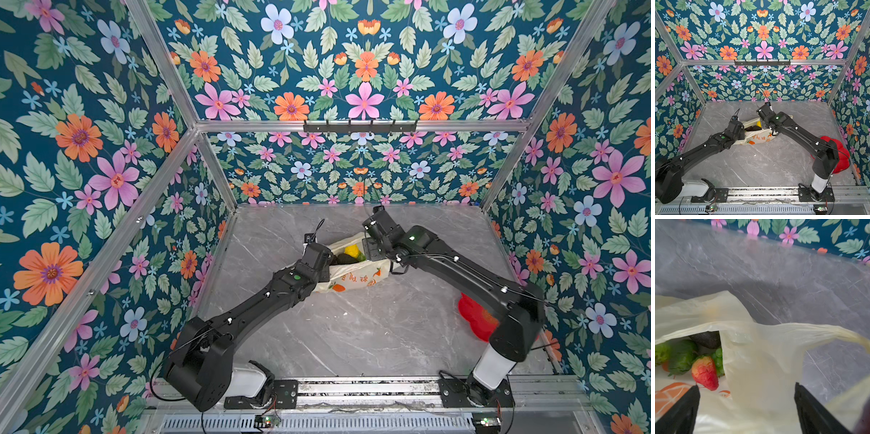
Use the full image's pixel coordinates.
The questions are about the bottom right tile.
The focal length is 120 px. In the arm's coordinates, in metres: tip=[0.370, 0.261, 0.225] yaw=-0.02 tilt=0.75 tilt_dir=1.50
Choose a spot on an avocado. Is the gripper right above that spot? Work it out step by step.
Avocado: at (706, 338)
Going straight down, the gripper lands at: (741, 370)
Offset right in the image ≈ -0.077 m
Offset up in the image ≈ 0.063 m
Image right, in the arm's axes = (cos(yaw), sin(yaw)) = (cos(-0.02), sin(-0.02)) = (1.000, -0.020)
Image up, in the arm's axes = (-sin(yaw), cos(yaw)) = (0.020, 1.000)
Move = offset right · image right + offset up · image up = -0.077 · (1.000, -0.020) + 0.063 · (0.020, 1.000) = (-0.076, 0.065) m
New position = tip + move = (0.370, 0.261) + (-0.076, 0.065) = (0.294, 0.326) m
Length of the move = √((-0.076)² + 0.065²) = 0.100 m
Lined up (within 0.02 m)? 0.100 ≥ 0.02, so no
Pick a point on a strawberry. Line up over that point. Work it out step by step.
Strawberry: at (705, 374)
Going straight down, the gripper lands at: (741, 370)
Offset right in the image ≈ -0.069 m
Offset up in the image ≈ -0.002 m
Image right, in the arm's axes = (cos(yaw), sin(yaw)) = (cos(-0.02), sin(-0.02)) = (1.000, -0.020)
Image up, in the arm's axes = (-sin(yaw), cos(yaw)) = (0.020, 1.000)
Move = offset right · image right + offset up · image up = -0.069 · (1.000, -0.020) + (-0.002) · (0.020, 1.000) = (-0.069, -0.001) m
New position = tip + move = (0.370, 0.261) + (-0.069, -0.001) = (0.301, 0.260) m
Length of the move = √((-0.069)² + (-0.001)²) = 0.069 m
Already lined up (within 0.02 m)? 0.069 ≥ 0.02, so no
